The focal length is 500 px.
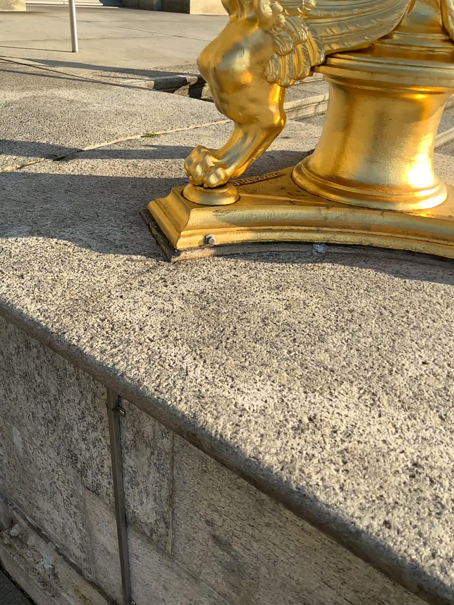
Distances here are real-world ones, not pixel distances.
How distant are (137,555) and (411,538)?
32.3 inches

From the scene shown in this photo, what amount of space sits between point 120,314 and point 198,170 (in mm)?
330

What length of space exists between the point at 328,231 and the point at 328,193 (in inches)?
3.6

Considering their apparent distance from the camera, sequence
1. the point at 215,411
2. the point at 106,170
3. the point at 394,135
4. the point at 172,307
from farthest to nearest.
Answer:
the point at 106,170
the point at 394,135
the point at 172,307
the point at 215,411

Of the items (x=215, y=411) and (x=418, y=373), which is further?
(x=418, y=373)

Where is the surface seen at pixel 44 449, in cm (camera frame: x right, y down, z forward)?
(-43, 37, 120)

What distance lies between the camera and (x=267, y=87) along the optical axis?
2.68ft

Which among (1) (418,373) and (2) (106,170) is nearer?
(1) (418,373)

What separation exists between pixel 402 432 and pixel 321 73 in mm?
565

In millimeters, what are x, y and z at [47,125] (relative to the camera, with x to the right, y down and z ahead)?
(-549, -525, 1542)

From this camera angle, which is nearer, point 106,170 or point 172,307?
point 172,307

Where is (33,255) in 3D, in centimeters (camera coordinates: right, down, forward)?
(-33, -7, 86)

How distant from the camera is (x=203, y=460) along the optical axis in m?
0.80

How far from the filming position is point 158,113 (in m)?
1.78

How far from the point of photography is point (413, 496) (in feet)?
1.62

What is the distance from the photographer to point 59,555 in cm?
141

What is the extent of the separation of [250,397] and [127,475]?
0.50 metres

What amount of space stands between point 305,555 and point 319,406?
284mm

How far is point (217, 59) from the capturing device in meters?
0.82

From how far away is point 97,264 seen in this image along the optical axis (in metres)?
0.84

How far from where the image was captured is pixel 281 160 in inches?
57.3

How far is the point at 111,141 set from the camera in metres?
1.43

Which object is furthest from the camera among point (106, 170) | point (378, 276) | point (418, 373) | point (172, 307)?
point (106, 170)
